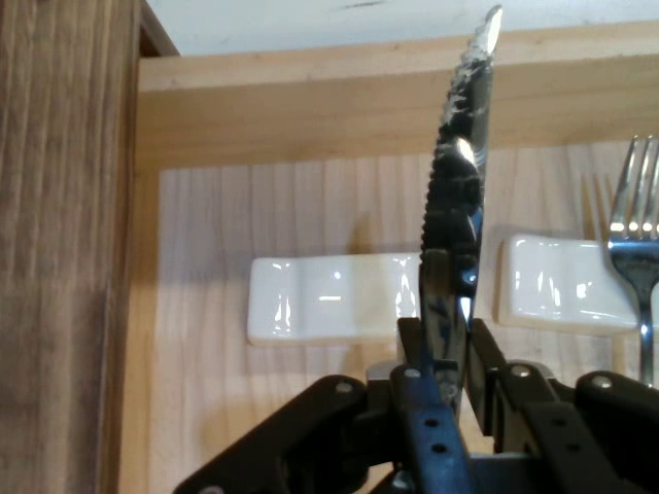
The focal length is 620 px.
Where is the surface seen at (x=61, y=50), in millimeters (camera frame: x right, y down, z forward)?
(-105, -76, 245)

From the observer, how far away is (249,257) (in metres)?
0.330

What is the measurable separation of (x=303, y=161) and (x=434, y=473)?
0.255 meters

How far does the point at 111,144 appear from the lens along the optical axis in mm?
235

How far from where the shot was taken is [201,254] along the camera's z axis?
1.091 ft

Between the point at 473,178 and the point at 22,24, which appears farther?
the point at 22,24

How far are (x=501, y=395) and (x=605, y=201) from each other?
218 millimetres

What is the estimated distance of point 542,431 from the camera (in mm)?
107

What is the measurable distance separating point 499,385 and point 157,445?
0.223 metres

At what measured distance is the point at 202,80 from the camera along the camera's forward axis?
259 mm

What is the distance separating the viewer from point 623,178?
0.288 m

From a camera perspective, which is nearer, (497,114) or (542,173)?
(497,114)

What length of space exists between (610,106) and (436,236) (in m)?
0.169

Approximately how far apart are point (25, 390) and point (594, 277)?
242mm

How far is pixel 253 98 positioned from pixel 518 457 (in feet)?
0.650

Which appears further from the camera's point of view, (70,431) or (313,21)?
(313,21)

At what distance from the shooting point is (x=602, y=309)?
0.950ft

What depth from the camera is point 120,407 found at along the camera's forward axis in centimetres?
22.2

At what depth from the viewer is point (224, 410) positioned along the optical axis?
0.313m

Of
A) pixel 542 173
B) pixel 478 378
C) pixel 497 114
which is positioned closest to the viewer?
pixel 478 378

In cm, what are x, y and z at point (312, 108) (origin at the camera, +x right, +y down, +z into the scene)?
(-0.8, -6.1, 27.8)

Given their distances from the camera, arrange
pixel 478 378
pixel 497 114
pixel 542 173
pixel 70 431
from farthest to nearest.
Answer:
pixel 542 173, pixel 497 114, pixel 70 431, pixel 478 378

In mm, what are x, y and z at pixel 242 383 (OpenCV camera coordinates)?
(-44, 69, 315)
